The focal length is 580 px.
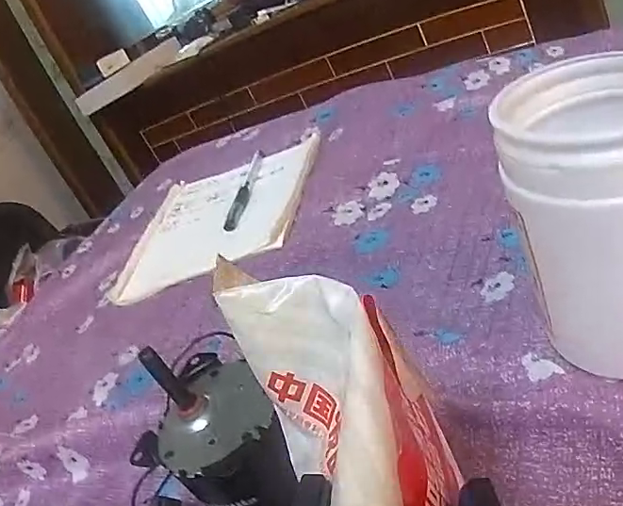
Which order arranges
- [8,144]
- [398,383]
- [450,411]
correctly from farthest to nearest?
[8,144] → [450,411] → [398,383]

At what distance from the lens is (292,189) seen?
1.610 ft

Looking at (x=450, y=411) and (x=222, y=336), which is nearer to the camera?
(x=450, y=411)

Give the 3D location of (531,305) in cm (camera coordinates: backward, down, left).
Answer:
(-26.3, 2.4, -10.5)

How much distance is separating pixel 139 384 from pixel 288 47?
0.957 m

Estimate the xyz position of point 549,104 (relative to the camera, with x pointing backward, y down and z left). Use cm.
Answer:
(-20.0, -5.9, -8.7)

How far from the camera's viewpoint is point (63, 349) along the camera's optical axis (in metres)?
0.477

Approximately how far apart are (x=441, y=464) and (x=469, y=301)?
187mm

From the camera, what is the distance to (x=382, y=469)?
0.091m

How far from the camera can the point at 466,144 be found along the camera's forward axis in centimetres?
43.1

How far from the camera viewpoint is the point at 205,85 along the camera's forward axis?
129.8 centimetres

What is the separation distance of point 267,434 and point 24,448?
0.729 ft

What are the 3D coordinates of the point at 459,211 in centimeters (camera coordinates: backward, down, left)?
(-36.4, -2.8, -9.4)

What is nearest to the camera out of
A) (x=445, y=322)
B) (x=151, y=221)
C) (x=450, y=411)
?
(x=450, y=411)

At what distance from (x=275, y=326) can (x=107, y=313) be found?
0.393 metres

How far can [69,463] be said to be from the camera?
321mm

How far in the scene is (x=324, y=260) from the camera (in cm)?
38.5

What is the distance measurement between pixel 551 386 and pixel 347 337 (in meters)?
0.108

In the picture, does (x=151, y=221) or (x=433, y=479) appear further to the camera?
(x=151, y=221)

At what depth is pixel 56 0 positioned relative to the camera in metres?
1.391

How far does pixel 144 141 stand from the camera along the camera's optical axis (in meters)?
1.492

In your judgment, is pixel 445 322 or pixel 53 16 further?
pixel 53 16

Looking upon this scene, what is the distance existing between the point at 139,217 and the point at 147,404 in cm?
40.6
